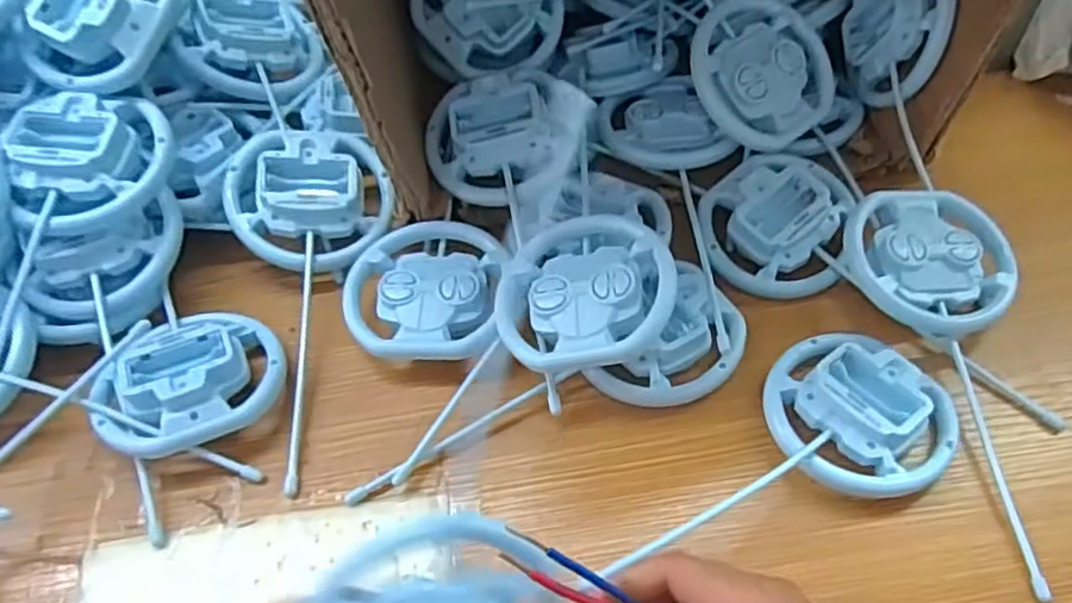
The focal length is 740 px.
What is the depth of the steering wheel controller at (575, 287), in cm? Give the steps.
Endpoints: (495, 297), (677, 297)
Actual span ≈ 10.6 cm
Apparent span = 677 - 495 = 182 px
Distance from the camera = focal length * actual span / apparent span = 740 * 10.6 / 182 = 43.1 cm
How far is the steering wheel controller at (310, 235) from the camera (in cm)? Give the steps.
Endpoints: (228, 168), (297, 495)
Actual span ≈ 21.1 cm
Apparent span = sqrt((297 - 228)^2 + (495 - 168)^2) = 334 px
Distance from the camera = focal length * actual span / apparent span = 740 * 21.1 / 334 = 46.7 cm
